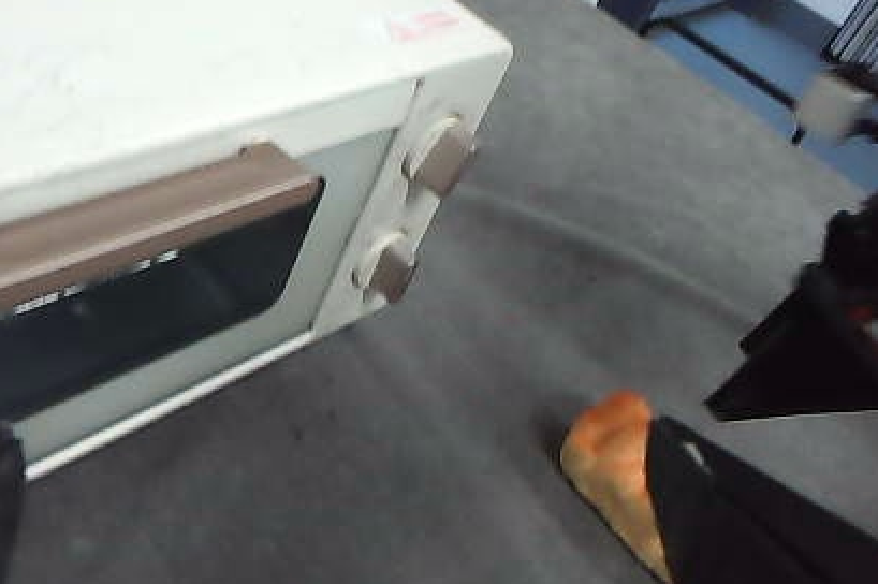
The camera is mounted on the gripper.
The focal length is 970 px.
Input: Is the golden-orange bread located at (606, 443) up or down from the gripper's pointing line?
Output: down
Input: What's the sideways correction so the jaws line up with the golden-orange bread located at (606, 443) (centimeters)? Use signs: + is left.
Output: -14.1
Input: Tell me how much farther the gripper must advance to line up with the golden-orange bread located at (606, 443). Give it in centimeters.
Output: 33.7
